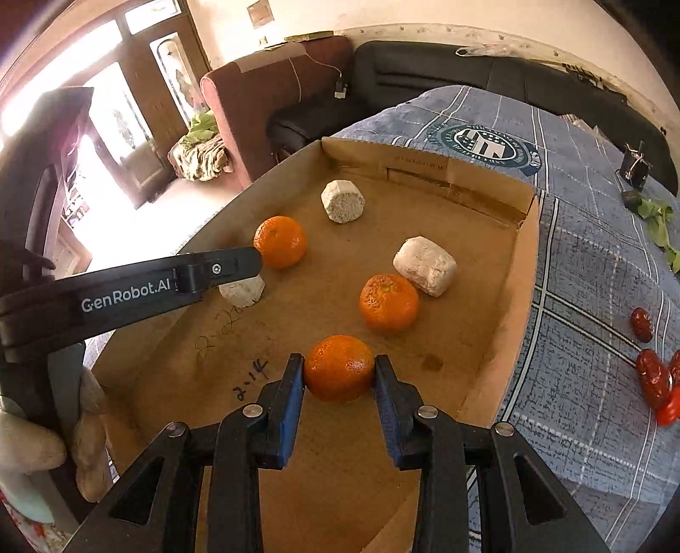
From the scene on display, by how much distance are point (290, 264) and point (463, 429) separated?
13.9cm

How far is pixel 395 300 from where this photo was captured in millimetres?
124

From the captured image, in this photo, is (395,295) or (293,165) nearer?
(395,295)

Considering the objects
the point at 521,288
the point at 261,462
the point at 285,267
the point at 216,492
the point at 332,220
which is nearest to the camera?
the point at 216,492

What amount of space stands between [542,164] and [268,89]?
53.26 inches

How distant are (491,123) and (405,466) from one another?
0.441m

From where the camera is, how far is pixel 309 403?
0.126m

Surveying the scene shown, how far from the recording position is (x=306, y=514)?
0.092m

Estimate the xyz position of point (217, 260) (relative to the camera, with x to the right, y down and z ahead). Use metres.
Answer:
(-0.058, -0.016, 0.118)

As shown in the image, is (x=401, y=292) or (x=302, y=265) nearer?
(x=401, y=292)

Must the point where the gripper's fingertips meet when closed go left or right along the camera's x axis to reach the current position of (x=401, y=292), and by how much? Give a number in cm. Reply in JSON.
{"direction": "right", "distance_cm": 3.1}

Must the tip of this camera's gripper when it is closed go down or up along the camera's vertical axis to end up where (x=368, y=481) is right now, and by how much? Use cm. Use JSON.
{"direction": "down", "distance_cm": 5.2}

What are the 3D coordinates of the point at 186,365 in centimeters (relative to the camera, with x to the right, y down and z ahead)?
(-10.1, 4.8, 15.0)

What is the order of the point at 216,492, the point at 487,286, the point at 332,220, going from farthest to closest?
the point at 332,220 → the point at 487,286 → the point at 216,492

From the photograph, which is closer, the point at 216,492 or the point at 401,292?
the point at 216,492

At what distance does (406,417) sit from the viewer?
0.247 ft

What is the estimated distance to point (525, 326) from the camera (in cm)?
9.2

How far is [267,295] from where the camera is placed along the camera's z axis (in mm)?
169

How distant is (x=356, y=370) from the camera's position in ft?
0.346

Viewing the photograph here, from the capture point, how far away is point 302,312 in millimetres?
157

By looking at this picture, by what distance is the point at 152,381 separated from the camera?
147mm

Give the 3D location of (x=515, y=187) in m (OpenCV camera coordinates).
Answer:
(0.130, -0.077, 0.144)

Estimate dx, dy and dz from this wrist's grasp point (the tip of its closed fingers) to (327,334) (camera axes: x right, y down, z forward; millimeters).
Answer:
(-6, -13, 16)

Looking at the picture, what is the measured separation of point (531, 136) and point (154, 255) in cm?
209.0

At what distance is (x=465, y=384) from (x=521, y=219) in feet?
0.440

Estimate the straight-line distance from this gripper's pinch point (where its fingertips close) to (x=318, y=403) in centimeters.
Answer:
2.2

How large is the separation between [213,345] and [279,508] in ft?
0.354
